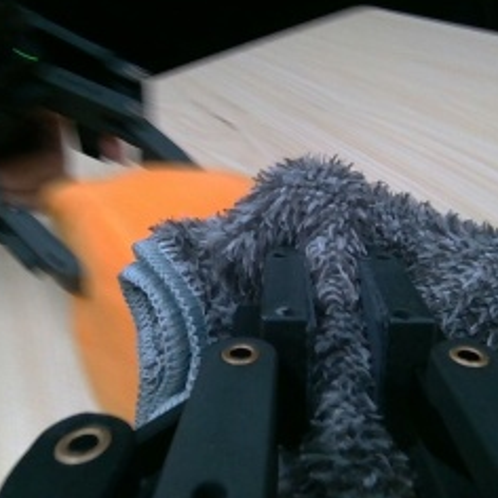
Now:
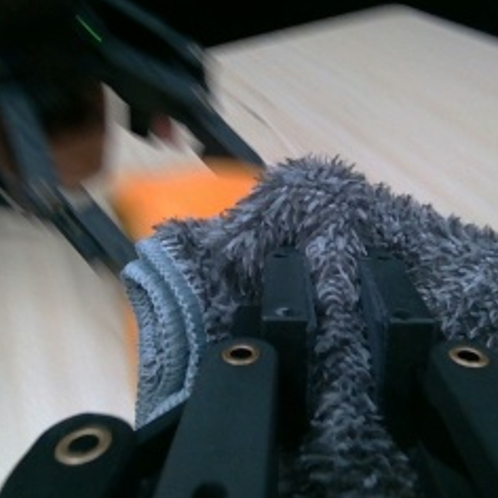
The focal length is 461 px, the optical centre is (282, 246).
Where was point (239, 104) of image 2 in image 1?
[208, 113]
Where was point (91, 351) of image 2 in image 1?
[65, 363]
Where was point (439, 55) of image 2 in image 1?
[406, 45]
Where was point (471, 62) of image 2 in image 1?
[437, 47]
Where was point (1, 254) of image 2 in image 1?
out of view
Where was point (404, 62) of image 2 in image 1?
[371, 55]
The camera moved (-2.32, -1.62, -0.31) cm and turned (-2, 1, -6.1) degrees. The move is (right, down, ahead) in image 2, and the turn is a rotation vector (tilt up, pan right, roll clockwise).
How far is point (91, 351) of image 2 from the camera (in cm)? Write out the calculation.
Same point in image 1: (65, 363)
Lens distortion: small
With the camera's turn undone = (65, 363) rotated by (2, -1, 6.1) degrees = (46, 323)
Disparity in x = 46 - 91 = -45 px
Pixels from centre = 46 - 282 = -236 px
Depth = (focal length * move right - pixels from centre * move ahead) / disparity = (461 * (-2.32) - (-236) * (-0.31)) / (-45) = (-1069.52 - 73.16) / (-45) = -1142.68 / (-45) = 25.4 cm
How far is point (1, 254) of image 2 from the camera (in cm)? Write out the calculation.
Same point in image 1: out of view, so can't triangulate
Depth by eye ~ 31.6 cm
